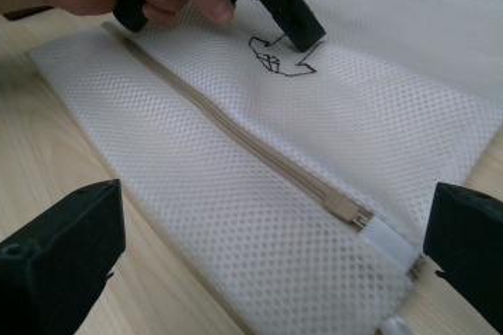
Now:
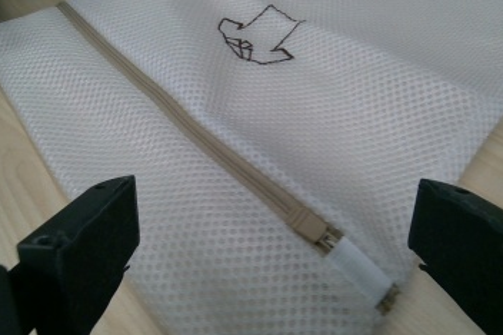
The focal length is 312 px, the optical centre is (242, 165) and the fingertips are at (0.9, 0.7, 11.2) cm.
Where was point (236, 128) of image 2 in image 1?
[272, 128]
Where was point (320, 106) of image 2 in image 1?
[343, 112]
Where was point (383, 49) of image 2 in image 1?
[396, 64]
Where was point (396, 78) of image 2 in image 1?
[409, 87]
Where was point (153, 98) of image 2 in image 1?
[195, 103]
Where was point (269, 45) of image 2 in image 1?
[294, 60]
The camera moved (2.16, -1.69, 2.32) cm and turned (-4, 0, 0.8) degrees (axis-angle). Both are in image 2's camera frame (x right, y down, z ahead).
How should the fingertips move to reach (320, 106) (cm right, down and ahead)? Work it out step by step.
Match in image 1: (343, 112)
Lens distortion: small
Without the rotation = (343, 112) rotated by (4, 0, -0.8) degrees = (344, 88)
Parallax in x = 344 - 320 = 24 px
Pixels from centre = 344 - 242 = 102 px
Depth = (focal length · move right - pixels from centre · move ahead) / parallax = (312 · 2.16 - 102 · 2.32) / 24 = (673.92 - 236.64) / 24 = 437.28 / 24 = 18.2 cm
Right of the camera = (x - centre x) · depth / focal length = (320 - 242) · 18.2 / 312 = 4.5 cm
Down from the camera = (y - centre y) · depth / focal length = (106 - 165) · 18.2 / 312 = -3.4 cm
Offset = (right, down, depth) - fingertips = (4.5, -3.4, 18.2) - (0.9, 0.7, 11.2) = (3.6, -4.1, 7.0) cm
Is that point where the fingertips would close? no
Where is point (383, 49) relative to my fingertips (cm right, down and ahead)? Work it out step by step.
Match in image 1: (396, 64)
Lens distortion: small
Without the rotation = (396, 64) rotated by (4, 0, -0.8) degrees = (398, 37)
Parallax in x = 398 - 383 = 15 px
Pixels from centre = 398 - 242 = 156 px
Depth = (focal length · move right - pixels from centre · move ahead) / parallax = (312 · 2.16 - 156 · 2.32) / 15 = (673.92 - 361.92) / 15 = 312 / 15 = 20.8 cm
Right of the camera = (x - centre x) · depth / focal length = (383 - 242) · 20.8 / 312 = 9.4 cm
Down from the camera = (y - centre y) · depth / focal length = (49 - 165) · 20.8 / 312 = -7.7 cm
Offset = (right, down, depth) - fingertips = (9.4, -7.7, 20.8) - (0.9, 0.7, 11.2) = (8.5, -8.4, 9.6) cm
Is that point where the fingertips would close? no
